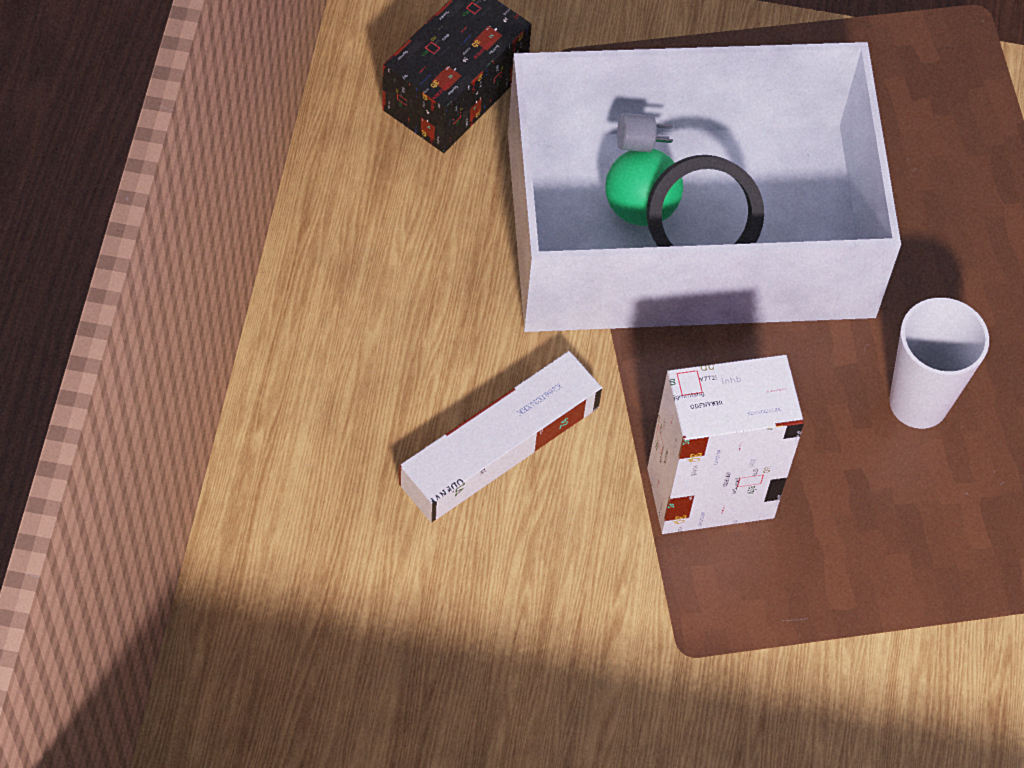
| the surface at column 909, row 408 observed depth | 2.12m |
| viewer distance to the cup at column 939, row 348 | 2.13m |
| the surface at column 743, row 368 depth from viewpoint | 1.97m |
| the ball at column 638, row 184 distance from lens | 2.17m |
